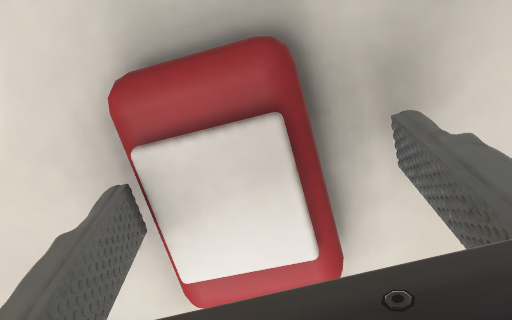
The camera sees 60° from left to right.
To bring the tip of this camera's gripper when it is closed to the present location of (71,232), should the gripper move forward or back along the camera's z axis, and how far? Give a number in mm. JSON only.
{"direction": "back", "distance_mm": 35}

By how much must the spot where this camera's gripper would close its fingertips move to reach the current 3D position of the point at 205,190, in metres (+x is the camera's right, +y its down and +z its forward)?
(-0.023, 0.006, -0.009)

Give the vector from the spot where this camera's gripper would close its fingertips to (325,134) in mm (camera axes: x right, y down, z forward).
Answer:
(29, -18, 20)

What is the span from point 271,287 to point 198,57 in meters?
0.106

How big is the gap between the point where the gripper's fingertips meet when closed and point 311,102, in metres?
0.042

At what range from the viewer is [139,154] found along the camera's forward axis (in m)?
0.173

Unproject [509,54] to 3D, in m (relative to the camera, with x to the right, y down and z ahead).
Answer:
(0.110, -0.046, 0.191)

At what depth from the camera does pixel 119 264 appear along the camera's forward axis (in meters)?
0.160

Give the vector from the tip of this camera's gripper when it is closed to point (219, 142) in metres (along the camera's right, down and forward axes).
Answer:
(-0.017, -0.013, -0.017)

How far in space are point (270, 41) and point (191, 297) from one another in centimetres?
12.3

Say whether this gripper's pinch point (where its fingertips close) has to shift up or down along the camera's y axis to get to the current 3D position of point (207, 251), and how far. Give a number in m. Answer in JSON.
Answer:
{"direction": "down", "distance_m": 0.032}

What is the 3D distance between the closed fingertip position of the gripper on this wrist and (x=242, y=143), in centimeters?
2.4

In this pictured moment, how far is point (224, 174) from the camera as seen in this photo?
173mm

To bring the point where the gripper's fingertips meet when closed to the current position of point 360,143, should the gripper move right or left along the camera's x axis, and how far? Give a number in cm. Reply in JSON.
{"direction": "right", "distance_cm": 4.6}

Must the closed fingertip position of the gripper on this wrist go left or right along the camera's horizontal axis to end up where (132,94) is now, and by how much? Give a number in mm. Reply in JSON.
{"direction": "left", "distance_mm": 51}

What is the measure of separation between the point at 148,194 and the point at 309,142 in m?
0.069

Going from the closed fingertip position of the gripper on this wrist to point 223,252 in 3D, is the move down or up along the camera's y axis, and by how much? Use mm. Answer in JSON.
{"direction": "down", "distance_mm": 33}

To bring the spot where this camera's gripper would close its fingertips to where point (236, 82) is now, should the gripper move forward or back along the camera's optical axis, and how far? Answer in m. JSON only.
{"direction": "back", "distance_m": 0.019}

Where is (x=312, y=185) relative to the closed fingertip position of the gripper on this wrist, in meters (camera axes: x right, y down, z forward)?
(0.020, 0.004, -0.002)

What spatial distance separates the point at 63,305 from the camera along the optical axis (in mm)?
120
